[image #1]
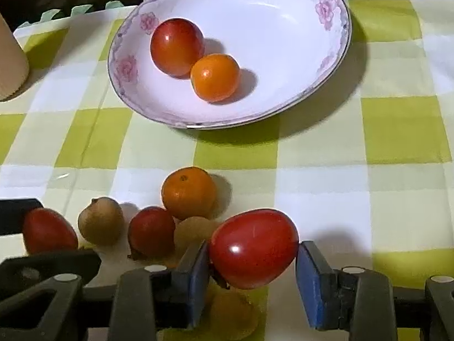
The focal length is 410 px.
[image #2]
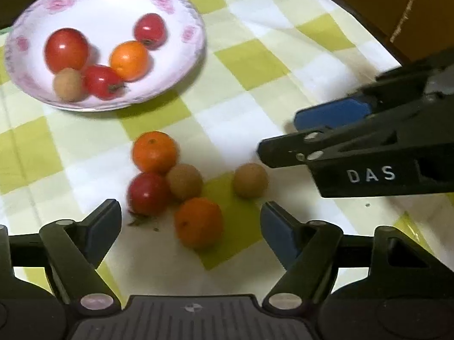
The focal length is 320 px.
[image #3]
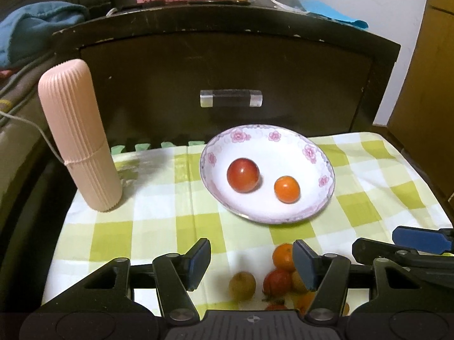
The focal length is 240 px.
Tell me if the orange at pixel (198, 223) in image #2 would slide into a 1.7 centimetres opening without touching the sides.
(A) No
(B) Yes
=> A
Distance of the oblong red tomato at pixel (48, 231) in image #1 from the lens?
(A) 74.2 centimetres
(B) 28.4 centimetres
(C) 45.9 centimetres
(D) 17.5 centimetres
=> D
